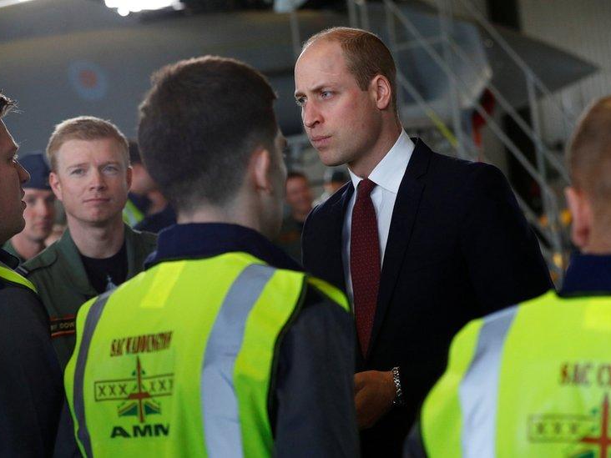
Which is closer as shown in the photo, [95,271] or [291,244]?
[95,271]

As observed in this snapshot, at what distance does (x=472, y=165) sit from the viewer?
239cm

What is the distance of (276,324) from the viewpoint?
4.97 ft

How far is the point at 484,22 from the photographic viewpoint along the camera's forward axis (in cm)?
904

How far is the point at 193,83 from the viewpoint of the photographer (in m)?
1.66

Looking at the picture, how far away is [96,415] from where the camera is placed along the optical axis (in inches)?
65.2

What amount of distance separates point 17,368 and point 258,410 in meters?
0.74

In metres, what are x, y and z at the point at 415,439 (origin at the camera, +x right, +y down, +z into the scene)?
(0.18, 0.34, 1.40)

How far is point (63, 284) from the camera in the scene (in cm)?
304

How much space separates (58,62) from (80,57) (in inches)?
7.8

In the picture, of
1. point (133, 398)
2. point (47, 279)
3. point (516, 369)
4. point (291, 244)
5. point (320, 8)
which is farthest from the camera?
point (320, 8)

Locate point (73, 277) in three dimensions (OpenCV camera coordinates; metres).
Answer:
(-0.82, 0.17, 3.06)

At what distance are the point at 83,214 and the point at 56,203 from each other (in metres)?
3.57

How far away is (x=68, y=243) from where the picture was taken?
313cm

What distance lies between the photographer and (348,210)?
2.58 m

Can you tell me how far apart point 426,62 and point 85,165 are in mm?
5834

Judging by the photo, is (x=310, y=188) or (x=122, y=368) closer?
(x=122, y=368)

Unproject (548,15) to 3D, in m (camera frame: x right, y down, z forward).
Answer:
(5.56, -4.88, 19.89)

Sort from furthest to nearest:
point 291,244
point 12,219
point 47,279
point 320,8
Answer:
point 320,8 → point 291,244 → point 47,279 → point 12,219

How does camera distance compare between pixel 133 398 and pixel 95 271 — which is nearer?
pixel 133 398

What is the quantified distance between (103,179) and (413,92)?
4820mm

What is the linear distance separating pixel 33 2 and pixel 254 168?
6.10 metres

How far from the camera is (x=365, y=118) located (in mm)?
2491
